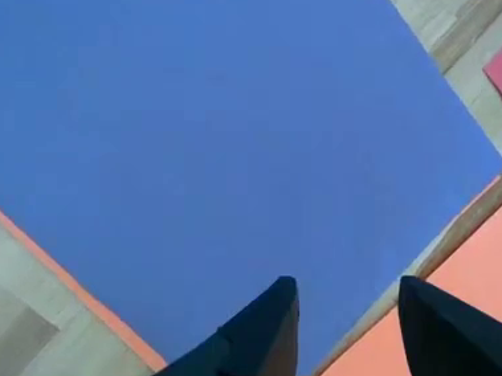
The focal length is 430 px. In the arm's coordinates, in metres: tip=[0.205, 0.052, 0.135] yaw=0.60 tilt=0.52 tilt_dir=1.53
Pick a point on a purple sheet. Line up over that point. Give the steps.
Purple sheet: at (180, 141)
Going straight down, the gripper lands at: (255, 274)
Offset right in the image ≈ -0.041 m
Offset up in the image ≈ 0.071 m
Image right, in the arm's axes = (cos(yaw), sin(yaw)) = (cos(0.60), sin(0.60)) = (0.825, 0.565)
Image up, in the arm's axes = (-sin(yaw), cos(yaw)) = (-0.565, 0.825)
Move = offset right × image right + offset up × image up = -0.041 × (0.825, 0.565) + 0.071 × (-0.565, 0.825) = (-0.074, 0.035) m
New position = tip + move = (0.205, 0.052) + (-0.074, 0.035) = (0.131, 0.087) m
Distance to move = √((-0.074)² + 0.035²) = 0.082 m
Lined up before the move (within 0.02 m)? 0.082 ≥ 0.02, so no
